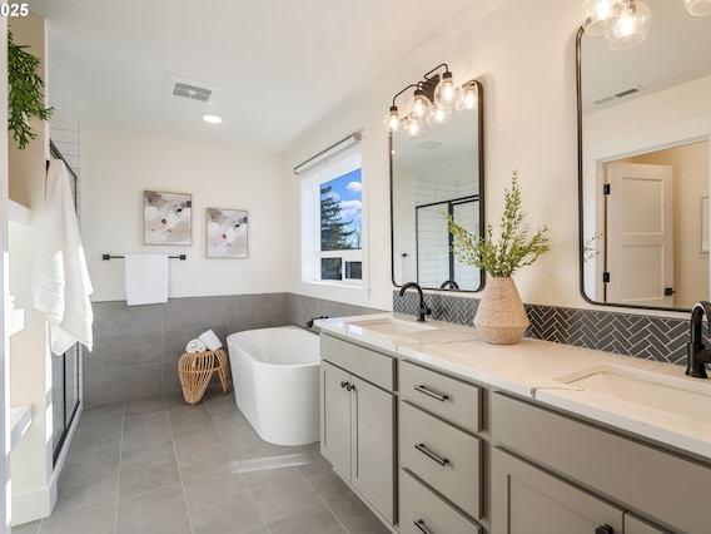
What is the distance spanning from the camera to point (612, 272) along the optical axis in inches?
54.8

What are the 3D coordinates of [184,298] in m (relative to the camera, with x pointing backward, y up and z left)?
(-3.83, -0.32, 1.68)

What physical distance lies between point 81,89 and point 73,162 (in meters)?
0.86

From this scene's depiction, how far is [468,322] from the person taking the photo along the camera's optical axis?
199cm

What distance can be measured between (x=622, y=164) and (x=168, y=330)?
12.4 feet

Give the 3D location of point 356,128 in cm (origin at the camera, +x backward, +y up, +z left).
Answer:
(-293, 106, -1)

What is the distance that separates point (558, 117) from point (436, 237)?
89 cm

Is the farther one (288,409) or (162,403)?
(162,403)

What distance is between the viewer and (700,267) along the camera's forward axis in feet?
3.78

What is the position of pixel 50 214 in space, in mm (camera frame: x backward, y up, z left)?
(-2021, 266, 1556)

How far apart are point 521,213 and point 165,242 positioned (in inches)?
129

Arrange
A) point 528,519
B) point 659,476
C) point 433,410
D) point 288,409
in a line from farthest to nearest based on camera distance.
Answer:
point 288,409 → point 433,410 → point 528,519 → point 659,476

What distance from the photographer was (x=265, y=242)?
13.9 feet

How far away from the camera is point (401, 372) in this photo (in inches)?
61.5

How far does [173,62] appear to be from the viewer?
238 centimetres

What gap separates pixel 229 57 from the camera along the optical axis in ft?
7.56

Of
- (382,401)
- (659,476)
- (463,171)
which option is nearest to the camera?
(659,476)

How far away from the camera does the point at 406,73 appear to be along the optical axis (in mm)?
2377

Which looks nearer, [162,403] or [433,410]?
[433,410]

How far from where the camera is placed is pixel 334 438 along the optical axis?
6.90ft

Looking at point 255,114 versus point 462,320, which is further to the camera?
point 255,114

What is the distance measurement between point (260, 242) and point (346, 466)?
277cm

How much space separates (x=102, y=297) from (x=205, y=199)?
1277 mm
